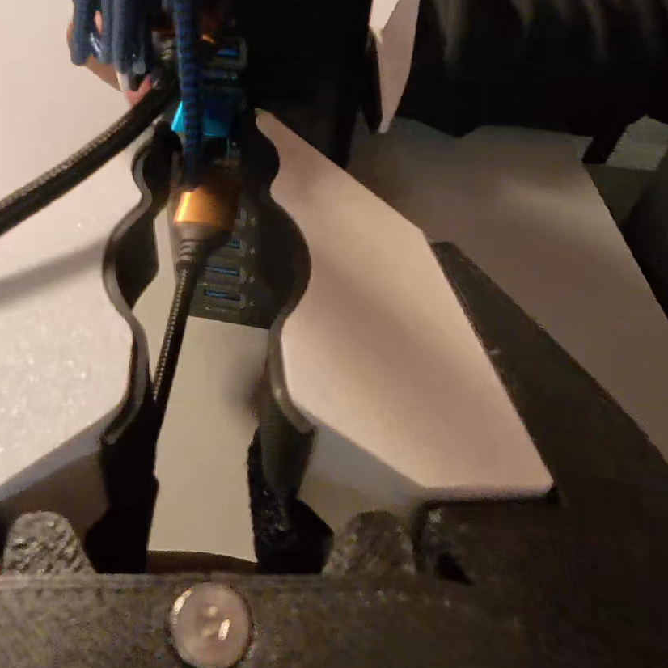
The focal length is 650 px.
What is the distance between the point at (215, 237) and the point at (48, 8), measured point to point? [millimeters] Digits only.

356

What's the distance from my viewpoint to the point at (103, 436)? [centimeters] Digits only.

7.0

